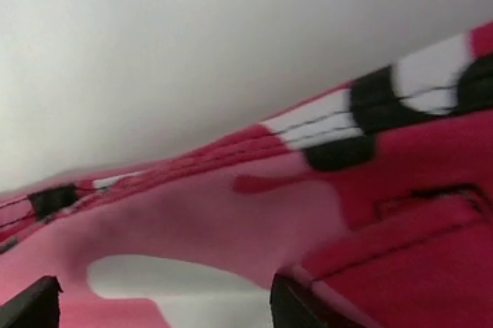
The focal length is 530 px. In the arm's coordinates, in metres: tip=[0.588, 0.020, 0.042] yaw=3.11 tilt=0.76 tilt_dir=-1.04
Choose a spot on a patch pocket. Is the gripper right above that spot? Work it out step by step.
Patch pocket: at (437, 274)
Going straight down, the gripper lands at: (164, 287)
Offset right in the image: about 0.067 m
Offset up in the image: about 0.019 m
Image right, in the arm's axes = (cos(yaw), sin(yaw)) = (cos(3.11), sin(3.11)) = (-1.000, 0.032)
Image up, in the arm's axes = (-sin(yaw), cos(yaw)) = (-0.032, -1.000)
Move = offset right * image right + offset up * image up = 0.067 * (-1.000, 0.032) + 0.019 * (-0.032, -1.000) = (-0.068, -0.017) m
New position = tip + move = (0.588, 0.020) + (-0.068, -0.017) = (0.520, 0.003) m
Length of the move = sqrt((-0.068)^2 + (-0.017)^2) = 0.070 m
Lined up (within 0.02 m)? 0.070 >= 0.02, so no
